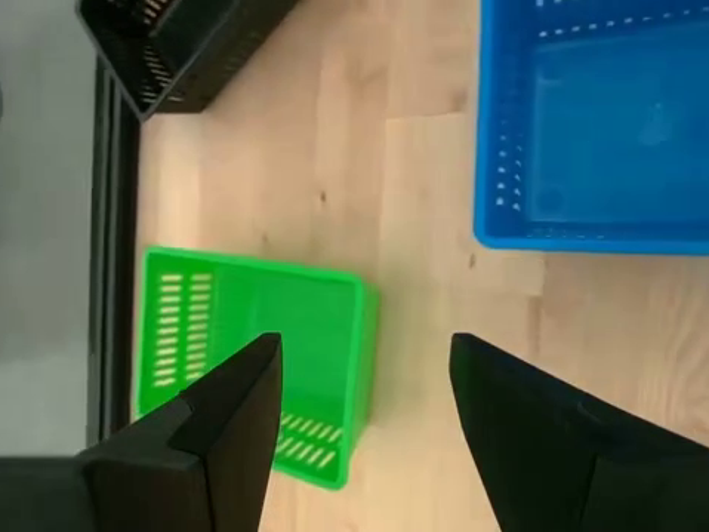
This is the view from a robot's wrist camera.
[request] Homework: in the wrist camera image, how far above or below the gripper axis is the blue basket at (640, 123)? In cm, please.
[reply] up by 4.3
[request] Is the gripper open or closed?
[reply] It is open.
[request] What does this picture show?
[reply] A robot gripper's dark fingers are held above a light wooden surface with several plastic baskets on it.
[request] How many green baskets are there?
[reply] There is one green basket.
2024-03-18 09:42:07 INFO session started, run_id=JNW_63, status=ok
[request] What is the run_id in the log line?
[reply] The run_id is JNW_63.
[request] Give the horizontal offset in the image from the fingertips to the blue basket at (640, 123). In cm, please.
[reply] right by 13.8
